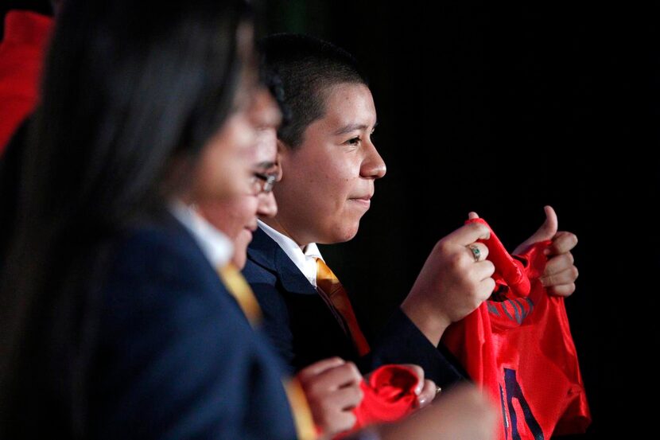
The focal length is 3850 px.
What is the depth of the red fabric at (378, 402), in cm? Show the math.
Edges: (411, 366), (346, 433)
True size: about 9.1 cm
Size in pixels = sqrt((411 - 346)^2 + (433 - 366)^2) = 93 px
Depth = focal length * true size / size in pixels = 3850 * 9.1 / 93 = 376.7 cm
